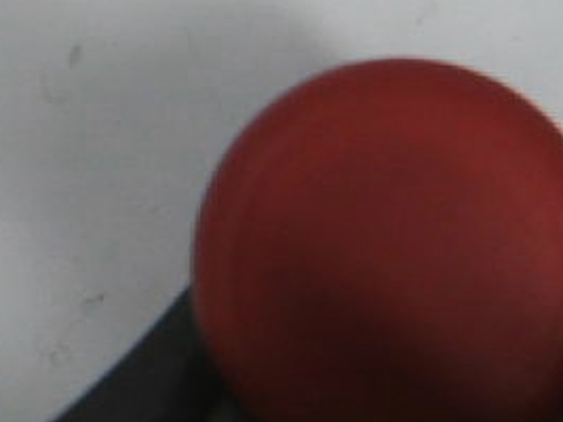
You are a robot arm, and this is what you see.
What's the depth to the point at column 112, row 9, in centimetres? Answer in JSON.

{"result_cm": 16.3}

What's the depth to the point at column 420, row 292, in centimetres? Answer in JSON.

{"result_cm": 9.3}

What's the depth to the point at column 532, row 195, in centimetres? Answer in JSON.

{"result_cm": 9.3}

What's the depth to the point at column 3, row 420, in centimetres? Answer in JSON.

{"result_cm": 17.0}

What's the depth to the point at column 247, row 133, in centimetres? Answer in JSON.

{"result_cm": 9.7}

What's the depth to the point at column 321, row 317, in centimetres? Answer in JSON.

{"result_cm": 9.3}

